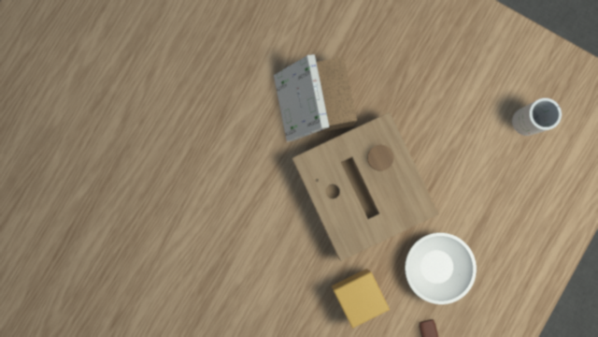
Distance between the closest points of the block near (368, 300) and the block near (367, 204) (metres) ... 0.026 m
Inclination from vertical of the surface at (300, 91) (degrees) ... 31°
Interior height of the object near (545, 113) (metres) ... 0.061 m
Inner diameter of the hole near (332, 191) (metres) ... 0.018 m
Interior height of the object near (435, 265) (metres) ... 0.024 m
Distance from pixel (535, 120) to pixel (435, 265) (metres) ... 0.227 m
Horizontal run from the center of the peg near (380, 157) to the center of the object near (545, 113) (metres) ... 0.202 m
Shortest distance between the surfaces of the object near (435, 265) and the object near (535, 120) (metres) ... 0.159 m
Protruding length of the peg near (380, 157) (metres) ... 0.007 m
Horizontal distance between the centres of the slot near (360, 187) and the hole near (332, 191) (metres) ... 0.034 m
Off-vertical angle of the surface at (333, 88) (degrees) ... 90°
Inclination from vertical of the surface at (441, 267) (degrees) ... 90°
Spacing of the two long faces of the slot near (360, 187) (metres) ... 0.016 m
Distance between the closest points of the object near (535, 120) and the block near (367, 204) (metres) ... 0.144 m
